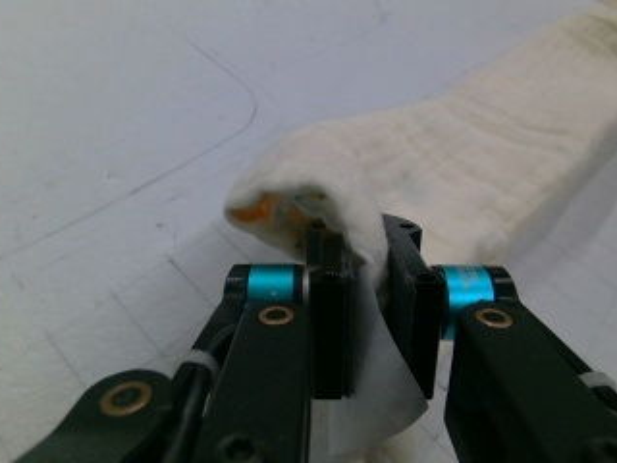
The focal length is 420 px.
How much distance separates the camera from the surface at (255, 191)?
~10.9 cm
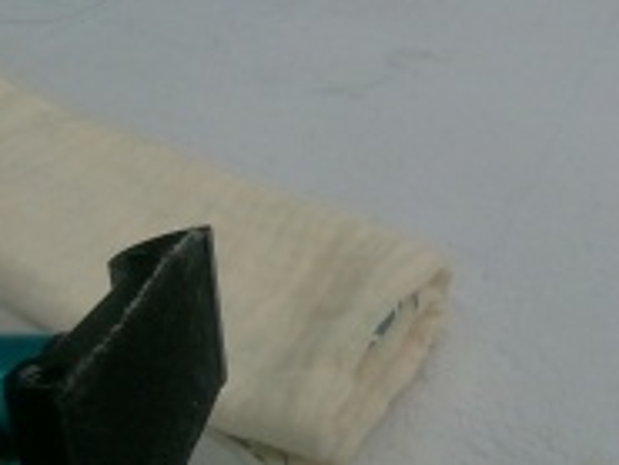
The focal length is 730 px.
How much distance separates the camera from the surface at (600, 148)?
~27.1 cm
